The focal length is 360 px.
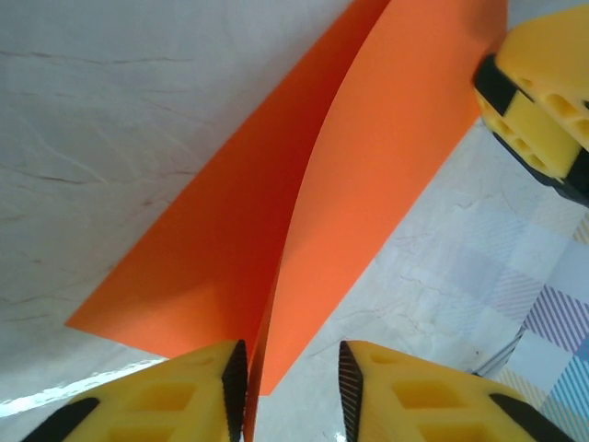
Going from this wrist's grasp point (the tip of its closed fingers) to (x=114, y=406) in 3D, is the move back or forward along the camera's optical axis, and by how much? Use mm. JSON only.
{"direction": "back", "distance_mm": 31}

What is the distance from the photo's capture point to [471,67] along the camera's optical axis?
15.5cm

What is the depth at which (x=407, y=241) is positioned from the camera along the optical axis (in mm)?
187

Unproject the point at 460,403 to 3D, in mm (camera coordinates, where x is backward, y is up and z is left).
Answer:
(-61, -31, -29)

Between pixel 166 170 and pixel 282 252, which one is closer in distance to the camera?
pixel 166 170

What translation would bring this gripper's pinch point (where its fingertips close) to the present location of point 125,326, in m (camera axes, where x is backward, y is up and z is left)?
(-0.005, 0.007, 0.045)

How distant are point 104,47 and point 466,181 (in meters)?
0.191

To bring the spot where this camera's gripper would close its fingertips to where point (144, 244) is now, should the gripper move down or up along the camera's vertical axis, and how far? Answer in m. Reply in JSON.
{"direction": "up", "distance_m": 0.030}

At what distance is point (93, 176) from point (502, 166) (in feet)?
0.779

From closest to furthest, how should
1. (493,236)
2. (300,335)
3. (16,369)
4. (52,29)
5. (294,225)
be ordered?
(52,29), (16,369), (294,225), (300,335), (493,236)

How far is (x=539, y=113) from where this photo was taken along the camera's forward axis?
15.7 cm

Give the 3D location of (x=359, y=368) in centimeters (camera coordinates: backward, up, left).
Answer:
(-7.2, -3.0, -1.4)

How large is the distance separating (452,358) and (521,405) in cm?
35.0

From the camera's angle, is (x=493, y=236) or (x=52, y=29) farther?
(x=493, y=236)

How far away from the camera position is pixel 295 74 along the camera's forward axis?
0.324 ft

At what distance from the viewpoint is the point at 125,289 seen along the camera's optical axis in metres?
0.093

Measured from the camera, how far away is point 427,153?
0.530 ft

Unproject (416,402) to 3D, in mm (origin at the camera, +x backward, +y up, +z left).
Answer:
(-73, -37, -26)

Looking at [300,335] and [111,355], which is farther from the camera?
[300,335]

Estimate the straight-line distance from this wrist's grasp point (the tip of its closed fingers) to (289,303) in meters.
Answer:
0.049

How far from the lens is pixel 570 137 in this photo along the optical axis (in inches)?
6.17

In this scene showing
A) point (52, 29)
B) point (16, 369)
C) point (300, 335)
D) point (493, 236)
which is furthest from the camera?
point (493, 236)

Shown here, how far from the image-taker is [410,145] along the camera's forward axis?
0.492ft

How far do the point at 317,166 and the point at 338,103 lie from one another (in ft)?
0.068

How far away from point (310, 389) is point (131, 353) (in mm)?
112

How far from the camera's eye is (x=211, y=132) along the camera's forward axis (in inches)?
3.53

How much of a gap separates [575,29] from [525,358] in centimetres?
67.7
